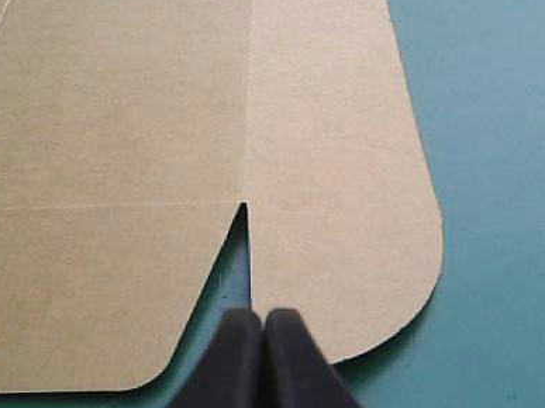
Prompt: What's the distance between the spot at (348,75) and the spot at (279,359)?
A) 7.4 inches B) 14.4 inches
Response: B) 14.4 inches

Prompt: Distance between the spot at (79,234) and the spot at (135,360) please
A) 1.6 inches B) 3.1 inches
Response: B) 3.1 inches

Prompt: More than 21 inches between the camera and the spot at (135,360)?
A) No B) Yes
Response: A) No

Prompt: Estimate how far from the lens the spot at (348,75) is.
A) 27.2 inches B) 17.6 inches C) 11.3 inches
Response: B) 17.6 inches

Prompt: I want to know how far the spot at (483,329) is from the camera.
A) 12.2 inches B) 7.0 inches
Response: A) 12.2 inches

Prompt: How much distance separates the camera from the spot at (340,110)?
A) 16.5 inches B) 7.7 inches
Response: A) 16.5 inches

Prompt: How far from the camera would you say the spot at (79,234) is?
A) 137.4 inches B) 13.3 inches C) 63.1 inches D) 29.0 inches
Response: B) 13.3 inches

